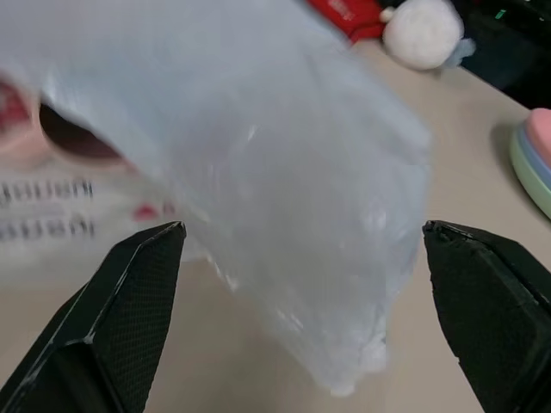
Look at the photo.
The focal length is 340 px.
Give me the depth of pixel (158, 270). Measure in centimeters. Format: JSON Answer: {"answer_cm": 8.2}
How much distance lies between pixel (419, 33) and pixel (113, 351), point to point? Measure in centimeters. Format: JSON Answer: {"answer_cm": 46.8}
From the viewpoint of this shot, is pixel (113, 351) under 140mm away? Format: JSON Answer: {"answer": true}
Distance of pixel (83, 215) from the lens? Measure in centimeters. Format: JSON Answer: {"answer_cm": 16.1}
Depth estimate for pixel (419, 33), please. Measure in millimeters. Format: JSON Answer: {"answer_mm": 407}
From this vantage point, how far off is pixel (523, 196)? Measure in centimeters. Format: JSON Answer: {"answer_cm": 32.5}
